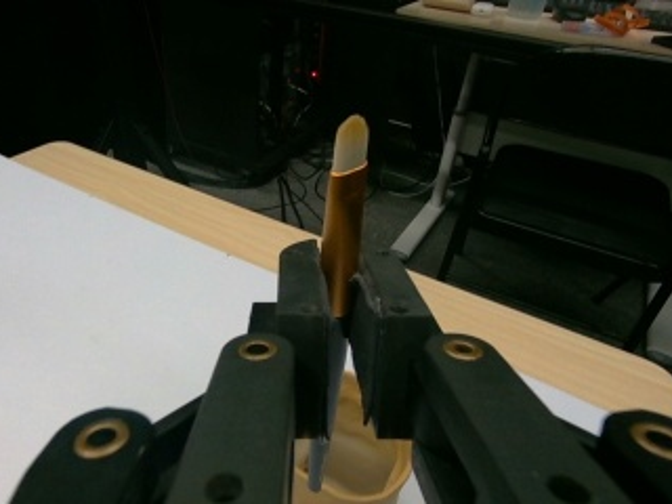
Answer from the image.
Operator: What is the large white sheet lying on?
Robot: The white sheet is lying on a table with a light wood-coloured edge.
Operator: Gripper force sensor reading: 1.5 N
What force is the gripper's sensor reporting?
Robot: The gripper's force sensor is reporting 1.5 N.
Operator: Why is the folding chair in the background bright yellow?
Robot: It isn't yellow; it's black.
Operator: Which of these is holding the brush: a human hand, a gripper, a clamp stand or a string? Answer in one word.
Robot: Gripper
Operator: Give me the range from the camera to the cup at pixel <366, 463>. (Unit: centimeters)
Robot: 26.7 centimetres
